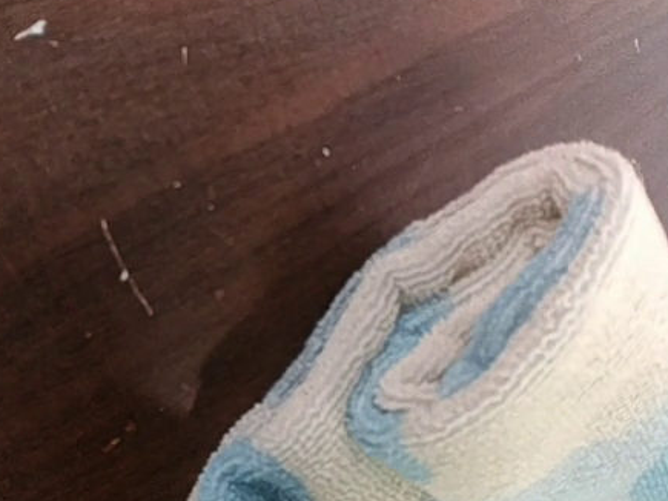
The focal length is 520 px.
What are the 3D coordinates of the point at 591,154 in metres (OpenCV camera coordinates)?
(0.043, -0.016, 0.079)

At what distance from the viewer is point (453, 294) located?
8.7 centimetres

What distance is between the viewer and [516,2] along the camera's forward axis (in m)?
0.140

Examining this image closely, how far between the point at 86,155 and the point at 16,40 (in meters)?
0.024

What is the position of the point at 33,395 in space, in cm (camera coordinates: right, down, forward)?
(-4.9, 2.4, 7.3)

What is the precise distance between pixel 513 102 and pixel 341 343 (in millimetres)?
92

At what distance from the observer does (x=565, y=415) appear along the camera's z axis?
0.243 ft

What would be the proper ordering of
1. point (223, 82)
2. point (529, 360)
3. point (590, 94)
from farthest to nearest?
point (590, 94), point (223, 82), point (529, 360)

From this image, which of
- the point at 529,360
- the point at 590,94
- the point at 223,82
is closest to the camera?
the point at 529,360

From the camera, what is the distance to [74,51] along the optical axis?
0.075 metres

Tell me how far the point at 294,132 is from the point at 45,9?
52 mm

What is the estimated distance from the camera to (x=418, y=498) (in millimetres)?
91

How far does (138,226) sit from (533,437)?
7.3 centimetres

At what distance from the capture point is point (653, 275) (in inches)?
2.90

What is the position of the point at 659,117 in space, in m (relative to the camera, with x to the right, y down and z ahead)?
(0.150, -0.062, 0.202)

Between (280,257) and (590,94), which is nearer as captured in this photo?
(280,257)

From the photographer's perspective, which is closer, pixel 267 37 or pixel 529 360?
pixel 529 360

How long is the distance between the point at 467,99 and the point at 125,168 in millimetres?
86

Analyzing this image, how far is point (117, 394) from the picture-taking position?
0.081 m

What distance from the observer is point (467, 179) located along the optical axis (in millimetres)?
126

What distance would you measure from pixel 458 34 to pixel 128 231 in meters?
0.095

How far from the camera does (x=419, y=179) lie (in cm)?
11.7
